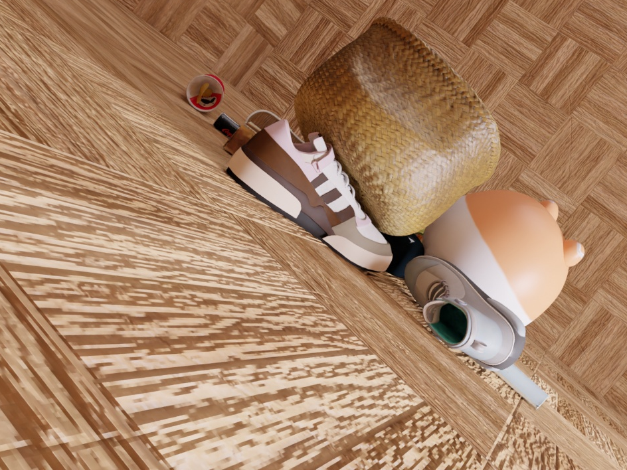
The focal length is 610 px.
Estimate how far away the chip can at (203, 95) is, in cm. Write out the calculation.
Edge pixels: (185, 92), (224, 92)
True span across the view: about 8.1 cm
Span in pixels = 224 - 185 = 39 px
Depth = focal length * true span / span in pixels = 610 * 8.1 / 39 = 126.7 cm
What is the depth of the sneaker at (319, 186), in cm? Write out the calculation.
Edge pixels: (235, 152), (392, 260)
True span across the view: about 27.4 cm
Span in pixels = sqrt((392 - 235)^2 + (260 - 152)^2) = 191 px
Depth = focal length * true span / span in pixels = 610 * 27.4 / 191 = 87.5 cm
